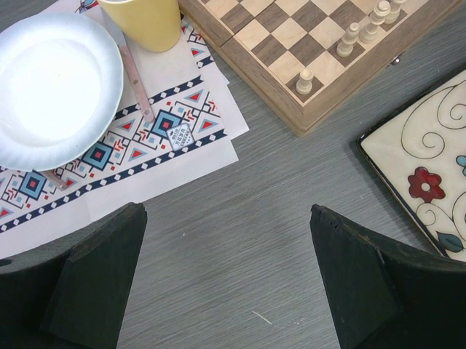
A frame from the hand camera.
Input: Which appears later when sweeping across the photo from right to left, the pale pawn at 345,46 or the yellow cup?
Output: The yellow cup.
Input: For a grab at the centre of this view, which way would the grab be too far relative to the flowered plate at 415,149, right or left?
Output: Left.
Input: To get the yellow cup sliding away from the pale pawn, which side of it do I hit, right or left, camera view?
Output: Right.
